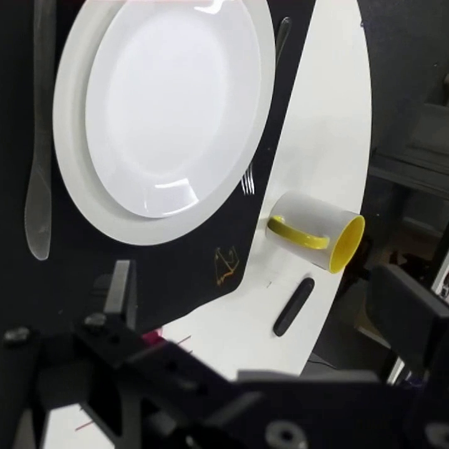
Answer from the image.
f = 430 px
Question: Quick check: the mug wider than 5 centimeters?
Options: Yes | No
Answer: Yes

Question: Longest visible extent of the mug?
Options: 22 centimeters | 13 centimeters
Answer: 13 centimeters

Question: What is the depth value of the plates?
Options: 36 centimeters | 55 centimeters
Answer: 36 centimeters

Question: Tell me the distance between the camera and the mug.
Options: 28 centimeters | 105 centimeters | 54 centimeters
Answer: 54 centimeters

